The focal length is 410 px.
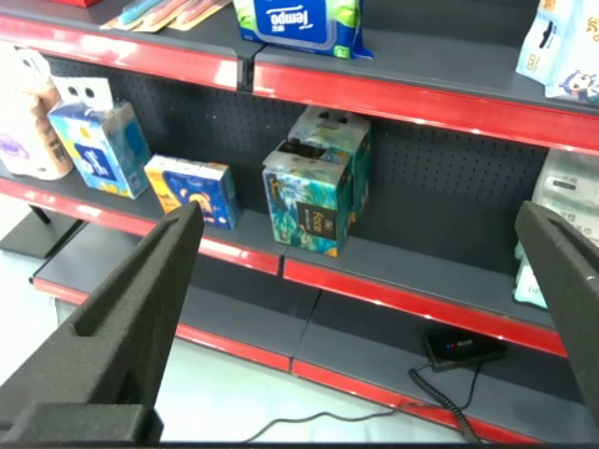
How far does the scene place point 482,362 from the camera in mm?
962

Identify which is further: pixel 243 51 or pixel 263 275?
pixel 263 275

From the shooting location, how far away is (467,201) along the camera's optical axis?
33.18 inches

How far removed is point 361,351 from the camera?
3.248 ft

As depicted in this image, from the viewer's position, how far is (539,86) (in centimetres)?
44.7

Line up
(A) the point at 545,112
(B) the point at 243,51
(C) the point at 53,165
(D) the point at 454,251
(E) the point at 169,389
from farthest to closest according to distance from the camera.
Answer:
(E) the point at 169,389 > (C) the point at 53,165 > (D) the point at 454,251 > (B) the point at 243,51 > (A) the point at 545,112

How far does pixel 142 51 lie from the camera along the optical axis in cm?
56.8

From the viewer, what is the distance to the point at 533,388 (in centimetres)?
92.7

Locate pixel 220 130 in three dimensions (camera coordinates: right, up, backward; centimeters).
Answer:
(-18.4, 22.0, -97.8)

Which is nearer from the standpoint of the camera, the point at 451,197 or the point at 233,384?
the point at 451,197

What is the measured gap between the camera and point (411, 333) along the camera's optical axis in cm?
101.6

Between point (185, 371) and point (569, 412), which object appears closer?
point (569, 412)

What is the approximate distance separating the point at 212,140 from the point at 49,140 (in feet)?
1.097

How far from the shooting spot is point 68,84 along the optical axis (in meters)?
0.813

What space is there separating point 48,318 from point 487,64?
122.8cm

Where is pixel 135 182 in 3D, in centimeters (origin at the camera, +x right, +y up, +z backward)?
(-34.3, 8.7, -88.7)

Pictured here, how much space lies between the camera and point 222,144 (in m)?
1.003

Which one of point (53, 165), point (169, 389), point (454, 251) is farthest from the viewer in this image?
point (169, 389)

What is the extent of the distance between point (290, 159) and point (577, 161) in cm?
51.6

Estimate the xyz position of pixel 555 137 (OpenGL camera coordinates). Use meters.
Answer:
(0.282, 0.095, -0.428)

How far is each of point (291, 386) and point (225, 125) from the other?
0.663 metres

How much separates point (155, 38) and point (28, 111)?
17.80 inches

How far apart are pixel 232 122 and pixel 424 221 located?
486 millimetres
